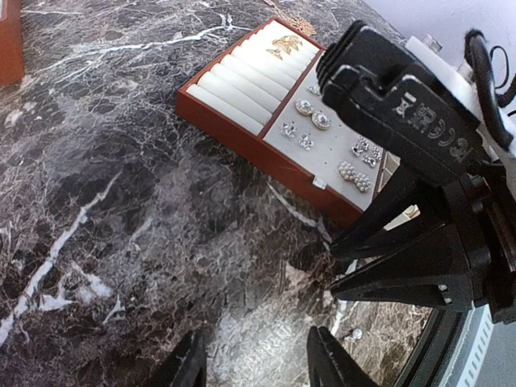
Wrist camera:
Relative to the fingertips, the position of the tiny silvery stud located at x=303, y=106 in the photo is higher.
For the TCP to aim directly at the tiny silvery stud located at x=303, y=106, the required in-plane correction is 1 in right and 3 in up.
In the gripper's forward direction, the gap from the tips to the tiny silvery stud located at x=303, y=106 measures 6 in.
